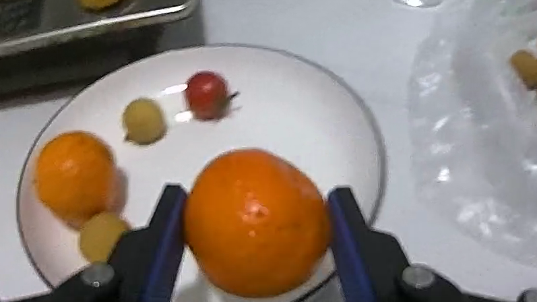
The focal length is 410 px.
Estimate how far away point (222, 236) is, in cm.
9.9
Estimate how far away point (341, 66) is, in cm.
28.4
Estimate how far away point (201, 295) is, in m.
0.155
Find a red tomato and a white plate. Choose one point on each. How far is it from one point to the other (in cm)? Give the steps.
Red tomato: pixel (207, 89), depth ≈ 22.9 cm
White plate: pixel (292, 111), depth ≈ 23.3 cm
Difference across the image ≈ 4.9 cm
Depth difference = 23.3 - 22.9 = 0.4 cm
Straight-line distance = sqrt(difference across the image^2 + depth difference^2) = sqrt(4.9^2 + 0.4^2) = 4.9 cm
